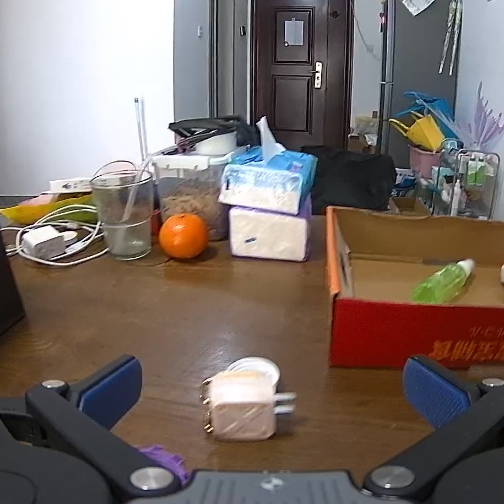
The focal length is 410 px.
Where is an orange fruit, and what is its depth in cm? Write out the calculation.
Position in the image: (182, 234)
Opposite edges: (158, 236), (207, 236)
Span in the image = 207 - 158 = 49 px
Actual span ≈ 6.4 cm
Depth = focal length · actual span / span in the image = 410 · 6.4 / 49 = 53.6 cm
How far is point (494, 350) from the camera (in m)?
0.326
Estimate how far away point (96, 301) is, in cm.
43.7
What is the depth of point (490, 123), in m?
2.050
